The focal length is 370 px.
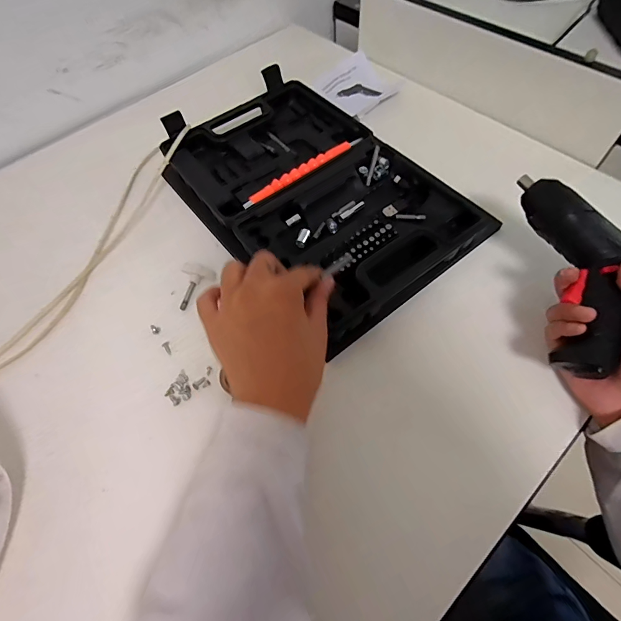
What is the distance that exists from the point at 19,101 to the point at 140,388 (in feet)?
1.393

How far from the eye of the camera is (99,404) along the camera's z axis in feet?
1.107

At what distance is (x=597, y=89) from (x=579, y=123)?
3.9 cm

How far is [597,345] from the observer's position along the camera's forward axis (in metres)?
0.279

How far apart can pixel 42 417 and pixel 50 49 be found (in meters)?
0.456

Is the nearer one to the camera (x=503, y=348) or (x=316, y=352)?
(x=316, y=352)

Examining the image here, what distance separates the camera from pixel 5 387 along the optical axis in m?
0.341

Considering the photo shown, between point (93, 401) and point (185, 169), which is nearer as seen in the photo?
point (93, 401)

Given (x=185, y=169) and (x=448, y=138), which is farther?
(x=448, y=138)

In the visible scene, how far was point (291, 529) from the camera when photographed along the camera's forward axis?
0.718ft

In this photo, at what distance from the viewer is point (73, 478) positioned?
307 mm

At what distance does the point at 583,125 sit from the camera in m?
0.433

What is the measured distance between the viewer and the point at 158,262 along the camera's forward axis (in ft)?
1.331

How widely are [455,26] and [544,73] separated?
0.129 metres

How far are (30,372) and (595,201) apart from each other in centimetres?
66.6

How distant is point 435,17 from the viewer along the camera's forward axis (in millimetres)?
484

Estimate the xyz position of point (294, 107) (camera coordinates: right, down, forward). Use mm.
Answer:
(-21, -270, 498)

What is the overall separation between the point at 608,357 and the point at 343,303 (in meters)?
0.205

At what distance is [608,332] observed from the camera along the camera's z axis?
11.14 inches

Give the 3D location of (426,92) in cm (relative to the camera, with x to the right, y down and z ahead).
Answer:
(17.1, -32.1, 55.1)

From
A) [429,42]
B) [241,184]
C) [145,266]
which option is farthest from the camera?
[429,42]

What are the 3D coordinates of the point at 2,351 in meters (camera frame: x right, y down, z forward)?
(-0.299, 0.040, 0.363)

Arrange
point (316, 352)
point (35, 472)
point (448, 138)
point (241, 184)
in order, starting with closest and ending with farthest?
point (316, 352) < point (35, 472) < point (241, 184) < point (448, 138)
